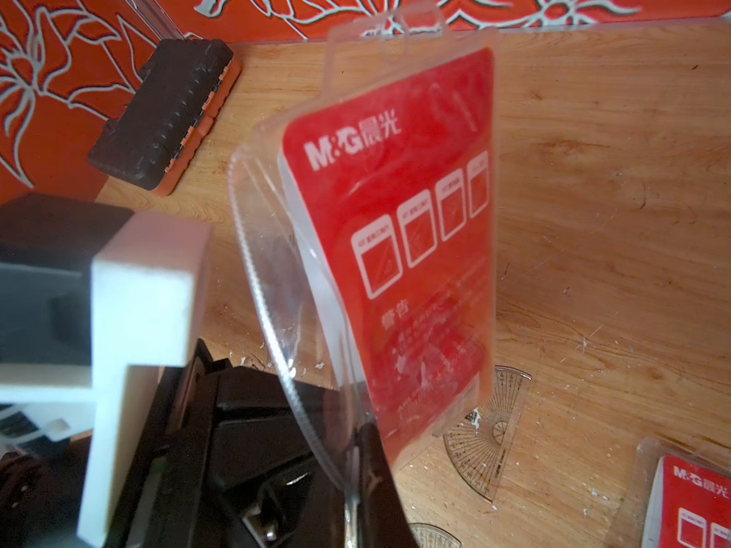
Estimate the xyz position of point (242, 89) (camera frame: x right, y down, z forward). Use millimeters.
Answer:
(-221, -307, 534)

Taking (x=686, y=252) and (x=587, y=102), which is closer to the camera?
(x=686, y=252)

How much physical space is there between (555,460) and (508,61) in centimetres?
40.1

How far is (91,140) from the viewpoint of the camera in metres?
0.585

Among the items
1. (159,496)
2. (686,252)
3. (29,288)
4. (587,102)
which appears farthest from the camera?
(587,102)

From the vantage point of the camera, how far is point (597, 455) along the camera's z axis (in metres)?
0.244

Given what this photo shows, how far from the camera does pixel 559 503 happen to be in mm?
242

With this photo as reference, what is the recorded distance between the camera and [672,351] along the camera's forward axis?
25.0 cm

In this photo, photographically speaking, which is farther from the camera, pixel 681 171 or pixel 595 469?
pixel 681 171

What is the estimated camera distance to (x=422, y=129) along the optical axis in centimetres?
8.9

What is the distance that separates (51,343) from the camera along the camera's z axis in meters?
0.073

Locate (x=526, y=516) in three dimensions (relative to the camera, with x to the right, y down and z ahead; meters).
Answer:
(0.123, 0.174, 0.246)

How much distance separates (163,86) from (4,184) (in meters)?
0.316

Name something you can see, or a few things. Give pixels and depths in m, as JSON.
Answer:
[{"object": "red card", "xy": [418, 227], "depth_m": 0.097}]

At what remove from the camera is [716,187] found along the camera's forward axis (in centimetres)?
27.4

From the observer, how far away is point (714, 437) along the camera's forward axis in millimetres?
229

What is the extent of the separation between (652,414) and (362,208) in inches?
11.50

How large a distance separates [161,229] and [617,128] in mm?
404
